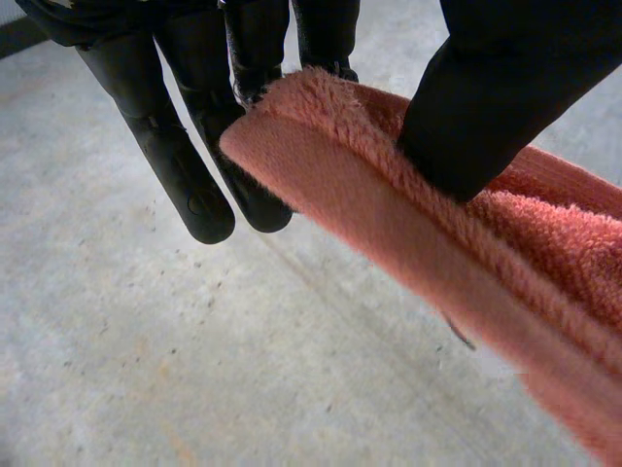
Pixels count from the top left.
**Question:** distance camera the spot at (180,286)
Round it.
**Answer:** Approx. 73 centimetres

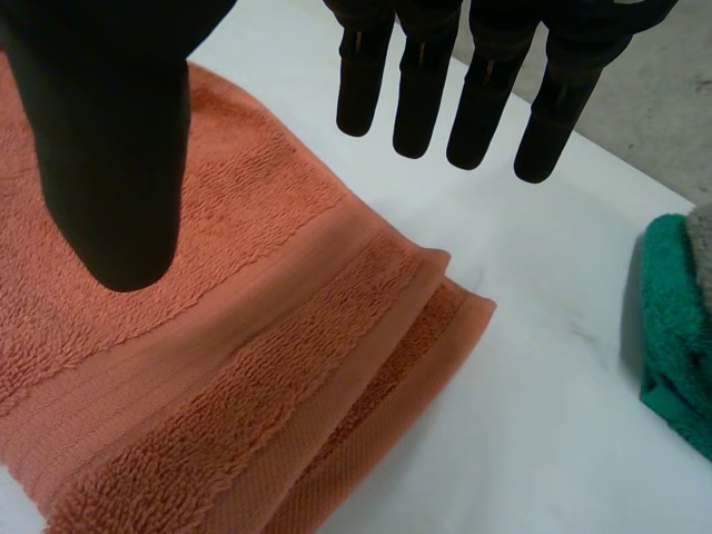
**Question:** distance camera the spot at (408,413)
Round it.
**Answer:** Approx. 19 centimetres

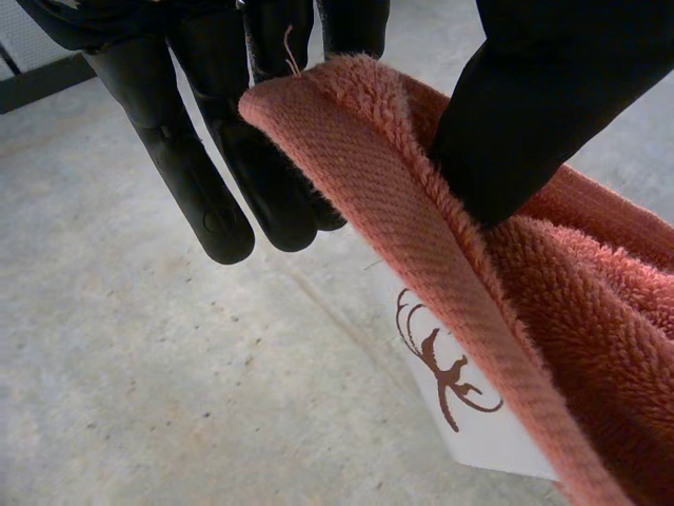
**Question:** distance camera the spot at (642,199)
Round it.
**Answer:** Approx. 90 centimetres

